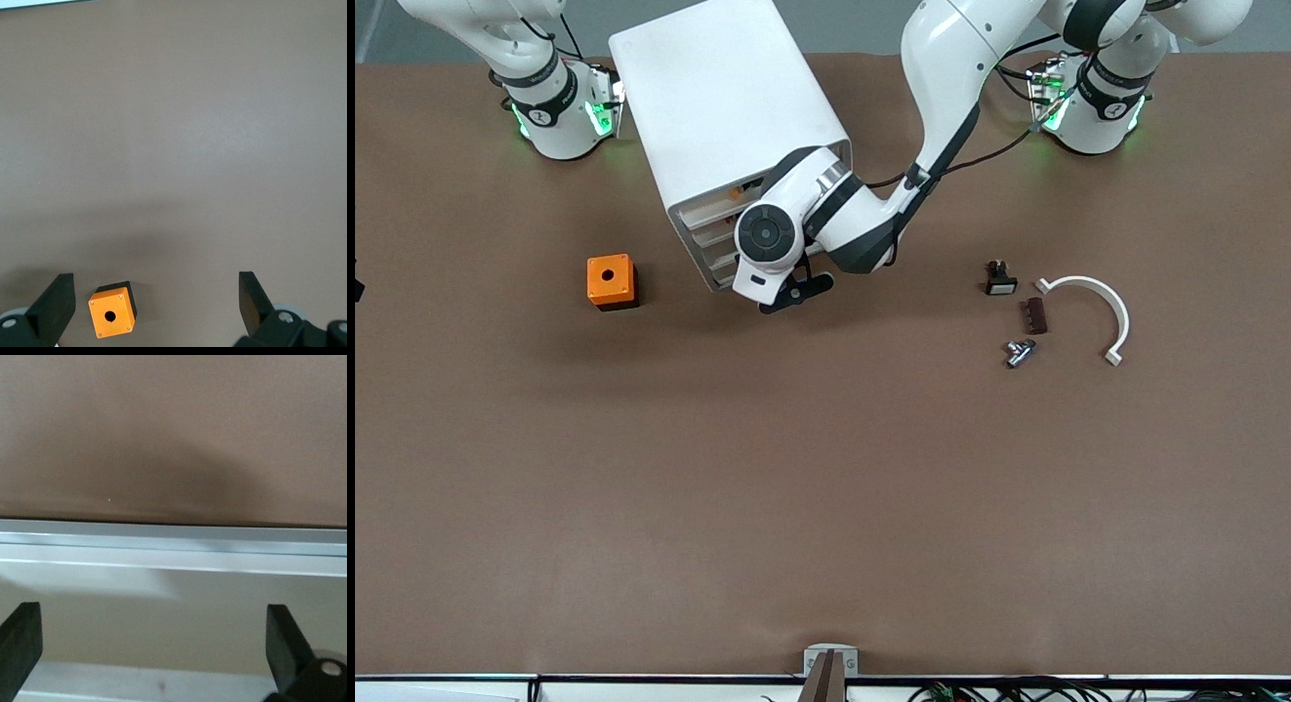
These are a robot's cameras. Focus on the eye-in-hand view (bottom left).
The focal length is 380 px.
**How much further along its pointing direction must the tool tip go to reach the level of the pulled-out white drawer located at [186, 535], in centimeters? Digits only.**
3.2

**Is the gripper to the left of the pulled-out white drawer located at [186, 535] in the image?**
yes

